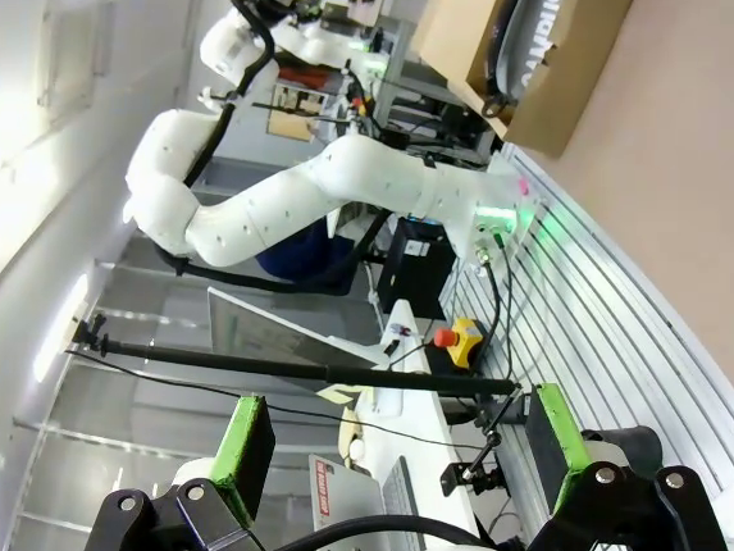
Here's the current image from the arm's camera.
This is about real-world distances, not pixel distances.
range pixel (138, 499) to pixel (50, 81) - 2.886 m
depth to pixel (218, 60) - 0.846 m
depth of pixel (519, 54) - 0.544 m
